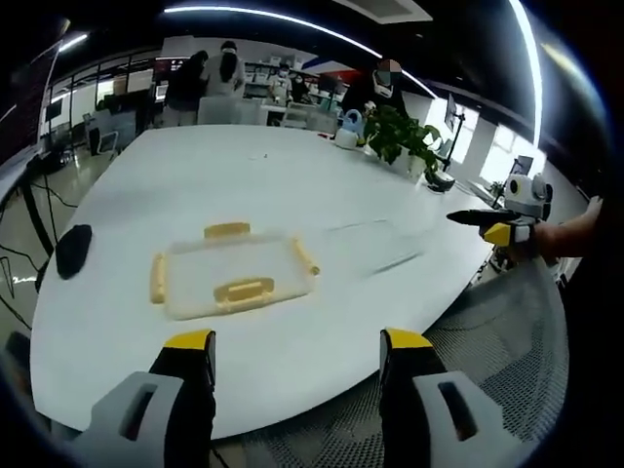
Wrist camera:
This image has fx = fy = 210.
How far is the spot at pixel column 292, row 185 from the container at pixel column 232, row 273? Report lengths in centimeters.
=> Approx. 28.4 centimeters
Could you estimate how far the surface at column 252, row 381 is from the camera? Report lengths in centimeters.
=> Approx. 14.2 centimeters
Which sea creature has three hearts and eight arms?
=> An octopus
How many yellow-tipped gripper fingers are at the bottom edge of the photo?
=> Two
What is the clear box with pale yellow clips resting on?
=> The clear box is resting on the white table.
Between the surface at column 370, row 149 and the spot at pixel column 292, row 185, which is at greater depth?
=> The surface at column 370, row 149
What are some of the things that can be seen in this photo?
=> Table, clear box, plant, people, ceiling lights, gripper
